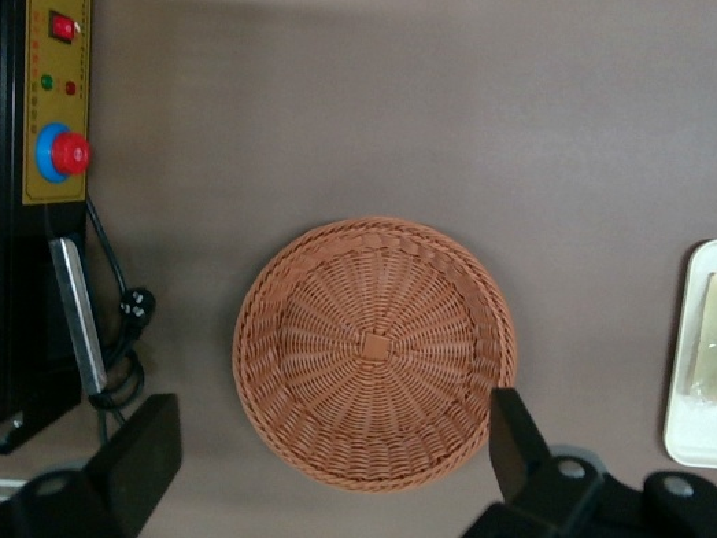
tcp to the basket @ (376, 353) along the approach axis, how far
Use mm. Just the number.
403
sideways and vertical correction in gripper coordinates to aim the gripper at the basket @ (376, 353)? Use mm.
21 left / 169 down
